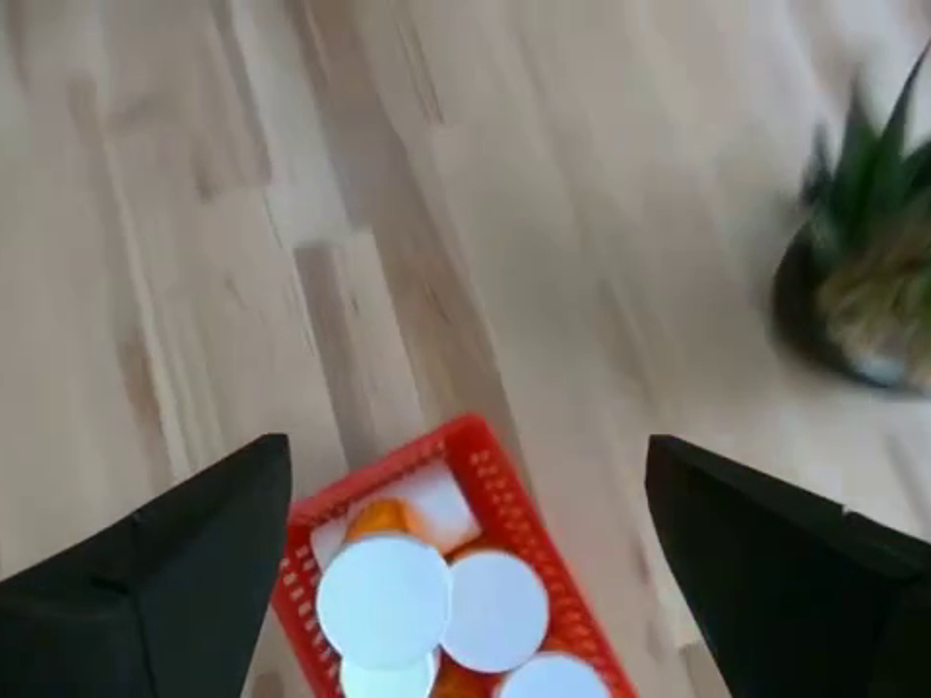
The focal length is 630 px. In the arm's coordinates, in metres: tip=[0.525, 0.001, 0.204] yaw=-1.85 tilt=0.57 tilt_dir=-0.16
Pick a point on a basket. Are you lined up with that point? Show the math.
Basket: pixel (460, 443)
Where the gripper would land: (470, 473)
Offset right in the image: about -0.005 m
Offset up in the image: about 0.013 m
Image right, in the arm's axes = (cos(yaw), sin(yaw)) = (cos(-1.85), sin(-1.85)) = (-0.276, -0.961)
Image up, in the arm's axes = (-sin(yaw), cos(yaw)) = (0.961, -0.276)
Move = offset right * image right + offset up * image up = -0.005 * (-0.276, -0.961) + 0.013 * (0.961, -0.276) = (0.014, 0.001) m
Goal = tip + move = (0.525, 0.001) + (0.014, 0.001) = (0.539, 0.002) m
Distance to move = sqrt(0.014^2 + 0.001^2) = 0.014 m
Lined up (within 0.02 m)? 0.014 < 0.02, so yes
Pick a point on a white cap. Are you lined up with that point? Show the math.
White cap: pixel (383, 594)
Where the gripper would land: (470, 473)
Offset right in the image: about -0.030 m
Offset up in the image: about -0.040 m
Image right, in the arm's axes = (cos(yaw), sin(yaw)) = (cos(-1.85), sin(-1.85)) = (-0.276, -0.961)
Image up, in the arm's axes = (-sin(yaw), cos(yaw)) = (0.961, -0.276)
Move = offset right * image right + offset up * image up = -0.030 * (-0.276, -0.961) + (-0.040) * (0.961, -0.276) = (-0.030, 0.040) m
Goal = tip + move = (0.525, 0.001) + (-0.030, 0.040) = (0.495, 0.041) m
Distance to move = sqrt((-0.030)^2 + 0.040^2) = 0.050 m
Lined up (within 0.02 m)? 0.050 >= 0.02, so no
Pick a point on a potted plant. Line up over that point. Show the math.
Potted plant: pixel (900, 282)
Where the gripper would land: (470, 473)
Offset right in the image: about 0.168 m
Offset up in the image: about 0.072 m
Image right, in the arm's axes = (cos(yaw), sin(yaw)) = (cos(-1.85), sin(-1.85)) = (-0.276, -0.961)
Image up, in the arm's axes = (-sin(yaw), cos(yaw)) = (0.961, -0.276)
Move = offset right * image right + offset up * image up = 0.168 * (-0.276, -0.961) + 0.072 * (0.961, -0.276) = (0.023, -0.181) m
Goal = tip + move = (0.525, 0.001) + (0.023, -0.181) = (0.548, -0.180) m
Distance to move = sqrt(0.023^2 + (-0.181)^2) = 0.182 m
Already lined up (within 0.02 m)? 0.182 >= 0.02, so no
